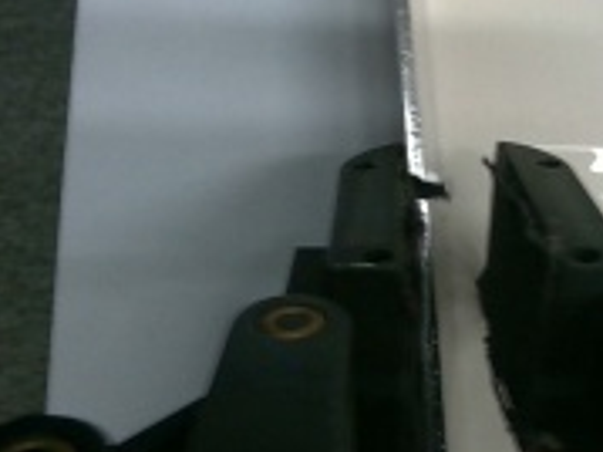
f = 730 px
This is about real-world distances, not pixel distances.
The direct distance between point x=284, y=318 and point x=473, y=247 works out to 5 cm.
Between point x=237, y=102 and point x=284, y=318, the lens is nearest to point x=284, y=318.
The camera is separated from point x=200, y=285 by 11 cm.
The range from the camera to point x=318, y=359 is 7 cm.
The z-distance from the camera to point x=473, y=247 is 11 cm.
